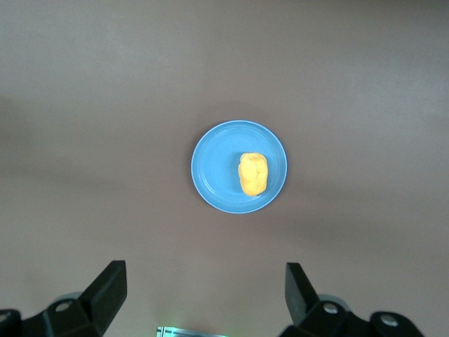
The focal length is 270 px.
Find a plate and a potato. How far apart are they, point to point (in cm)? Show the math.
Plate: at (215, 164), depth ~ 57.5 cm
Potato: at (253, 173), depth ~ 52.9 cm
Difference in the image plane ~ 7.9 cm
Depth difference = 57.5 - 52.9 = 4.6 cm
Straight-line distance = sqrt(difference in the image plane**2 + depth difference**2) = sqrt(7.9**2 + 4.6**2) = 9.1 cm
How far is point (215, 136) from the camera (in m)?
0.560
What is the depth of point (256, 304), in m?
0.659
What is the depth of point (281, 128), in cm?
56.3
